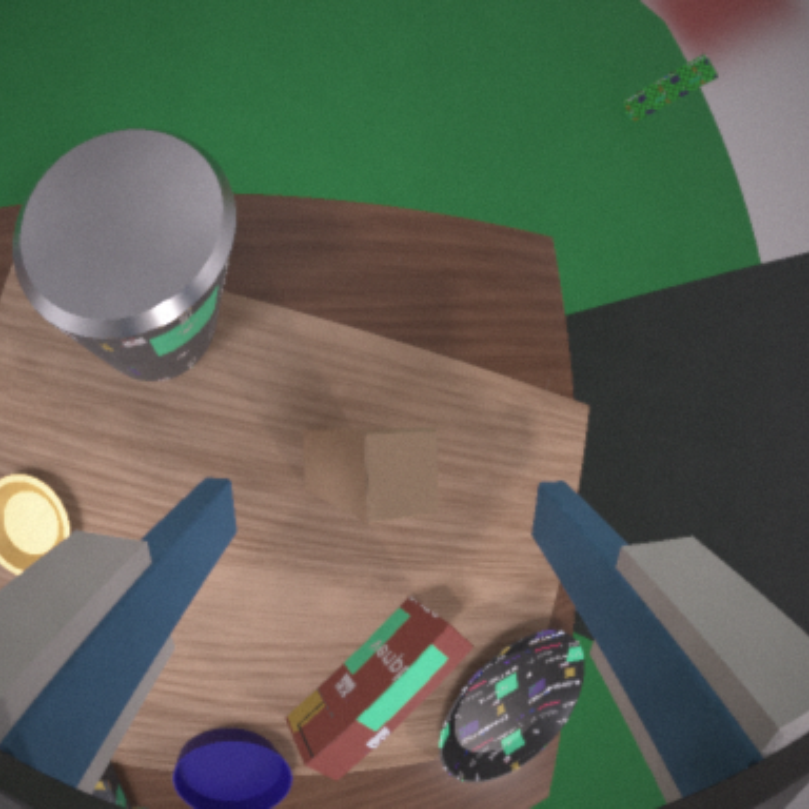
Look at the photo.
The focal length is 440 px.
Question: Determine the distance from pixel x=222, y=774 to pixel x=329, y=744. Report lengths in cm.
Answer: 9 cm.

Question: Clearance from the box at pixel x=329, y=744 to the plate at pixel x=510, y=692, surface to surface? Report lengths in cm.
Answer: 5 cm.

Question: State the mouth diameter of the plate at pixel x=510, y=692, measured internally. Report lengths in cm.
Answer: 14 cm.

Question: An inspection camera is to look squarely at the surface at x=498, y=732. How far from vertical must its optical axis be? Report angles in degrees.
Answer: 0 deg.

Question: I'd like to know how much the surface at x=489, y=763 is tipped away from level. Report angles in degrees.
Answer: 37 deg.

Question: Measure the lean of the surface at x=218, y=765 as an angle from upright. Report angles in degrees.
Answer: 90 deg.

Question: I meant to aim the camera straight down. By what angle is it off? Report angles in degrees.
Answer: 27 deg.

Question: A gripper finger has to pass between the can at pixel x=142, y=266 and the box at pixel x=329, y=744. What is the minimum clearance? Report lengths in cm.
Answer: 19 cm.

